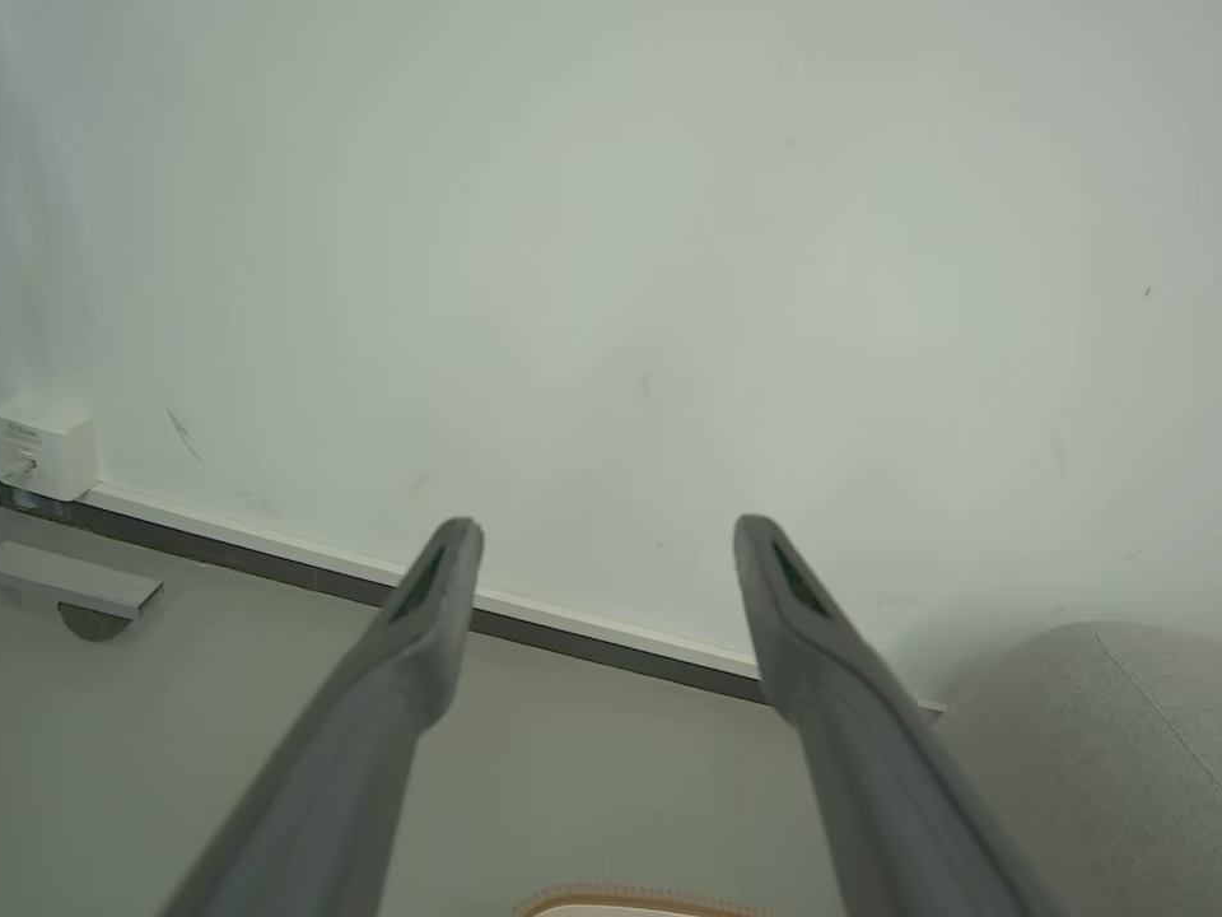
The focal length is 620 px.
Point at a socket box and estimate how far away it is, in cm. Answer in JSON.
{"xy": [40, 447], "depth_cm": 64.1}
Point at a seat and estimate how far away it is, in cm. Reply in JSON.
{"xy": [1178, 740], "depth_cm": 45.3}
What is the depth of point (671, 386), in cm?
61.6
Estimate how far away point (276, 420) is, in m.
0.66
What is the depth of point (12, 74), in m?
0.51
